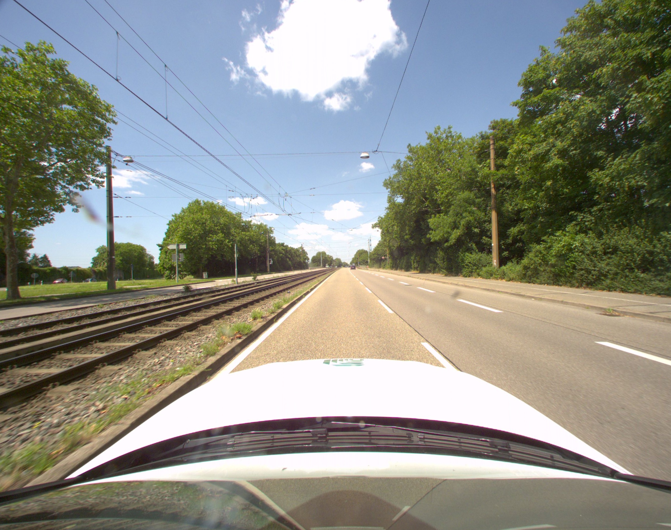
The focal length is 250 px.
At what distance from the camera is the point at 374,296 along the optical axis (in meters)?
12.1

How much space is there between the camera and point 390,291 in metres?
14.5

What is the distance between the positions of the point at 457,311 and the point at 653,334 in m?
3.99

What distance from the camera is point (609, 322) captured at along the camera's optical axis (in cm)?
643

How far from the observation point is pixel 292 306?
9.30 m

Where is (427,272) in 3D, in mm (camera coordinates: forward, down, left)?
(35482, 1246, -12388)

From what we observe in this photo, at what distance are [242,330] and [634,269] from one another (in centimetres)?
1497

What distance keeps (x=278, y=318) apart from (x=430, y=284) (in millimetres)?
14645

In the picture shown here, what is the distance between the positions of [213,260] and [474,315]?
183 ft

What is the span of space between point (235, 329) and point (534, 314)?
8.30m

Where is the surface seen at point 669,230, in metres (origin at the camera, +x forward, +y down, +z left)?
(9.15, -1.18, -11.99)

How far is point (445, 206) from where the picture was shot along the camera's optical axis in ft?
99.0

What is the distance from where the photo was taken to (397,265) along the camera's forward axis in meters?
55.9

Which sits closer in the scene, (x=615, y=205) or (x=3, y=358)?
(x=3, y=358)

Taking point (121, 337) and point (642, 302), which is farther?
point (642, 302)

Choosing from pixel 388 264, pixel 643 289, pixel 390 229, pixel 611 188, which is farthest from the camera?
pixel 388 264

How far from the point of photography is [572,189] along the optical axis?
1339 centimetres

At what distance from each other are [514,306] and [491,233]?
15.5 m

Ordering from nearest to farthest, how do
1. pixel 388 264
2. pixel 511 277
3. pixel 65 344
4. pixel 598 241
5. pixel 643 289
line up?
1. pixel 65 344
2. pixel 643 289
3. pixel 598 241
4. pixel 511 277
5. pixel 388 264

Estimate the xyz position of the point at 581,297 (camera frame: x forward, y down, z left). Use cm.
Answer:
(964, 130, -927)

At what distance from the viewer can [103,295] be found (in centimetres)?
1795

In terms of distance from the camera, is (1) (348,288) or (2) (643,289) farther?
(1) (348,288)

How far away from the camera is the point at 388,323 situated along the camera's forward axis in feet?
21.6
